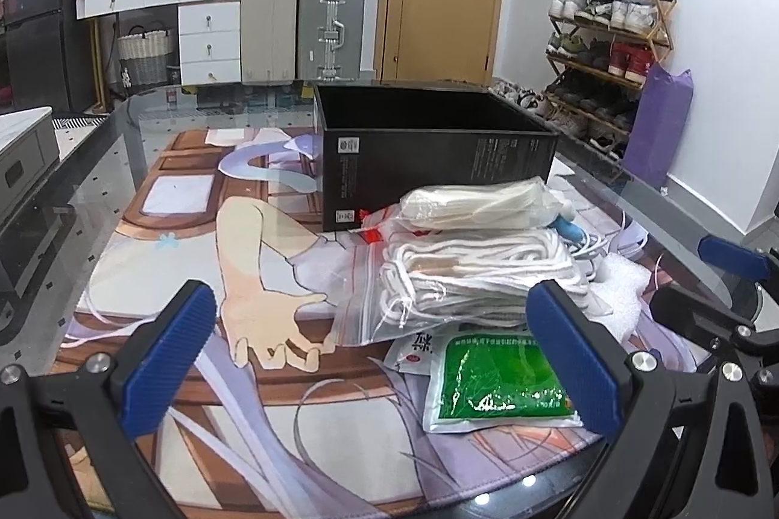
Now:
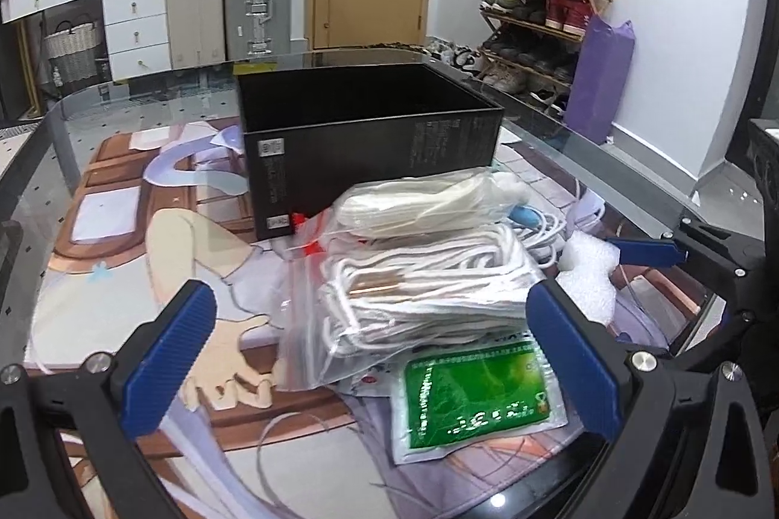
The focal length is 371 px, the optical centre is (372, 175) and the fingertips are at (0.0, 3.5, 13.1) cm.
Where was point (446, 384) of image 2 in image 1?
[483, 364]
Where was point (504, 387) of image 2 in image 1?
[535, 376]
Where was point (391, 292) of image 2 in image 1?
[446, 273]
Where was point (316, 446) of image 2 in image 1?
[353, 413]
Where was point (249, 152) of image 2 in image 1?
[327, 148]
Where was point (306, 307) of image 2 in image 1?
[365, 283]
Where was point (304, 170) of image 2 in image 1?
[373, 174]
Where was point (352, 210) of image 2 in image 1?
[417, 202]
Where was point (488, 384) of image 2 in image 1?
[520, 370]
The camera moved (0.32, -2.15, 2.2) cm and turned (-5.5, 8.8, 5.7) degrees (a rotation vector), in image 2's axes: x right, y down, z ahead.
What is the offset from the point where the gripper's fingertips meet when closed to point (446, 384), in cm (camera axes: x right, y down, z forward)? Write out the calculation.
Match in image 1: (483, 364)
Lens distortion: too large to triangulate
Estimated depth ≈ 13.3 cm
Right of the camera ≈ 3.0 cm
Down from the camera ≈ 8.6 cm
Offset = (right, down, depth) − fingertips = (3.0, 8.6, 13.3) − (0.0, 3.5, 13.1) = (3.0, 5.1, 0.2) cm
Between the fingers? no
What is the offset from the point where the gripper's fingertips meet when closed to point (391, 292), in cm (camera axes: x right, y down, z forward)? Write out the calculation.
Match in image 1: (446, 273)
Lens distortion: small
Corrected for the turn = (446, 273) rotated by (5.5, -8.8, -5.7) degrees = (394, 229)
Disparity in y = 229 − 292 = -63 px
Pixels from centre = 229 − 175 = 54 px
Depth = (focal length × move down − pixels from centre × move ahead) / disparity = (371 × (-2.15) − 54 × 2.2) / (-63) = (-797.65 − 118.8) / (-63) = -916.45 / (-63) = 14.5 cm
Right of the camera ≈ 0.8 cm
Down from the camera ≈ 4.8 cm
Offset = (right, down, depth) − fingertips = (0.8, 4.8, 14.5) − (0.0, 3.5, 13.1) = (0.8, 1.3, 1.4) cm
Between the fingers? maybe
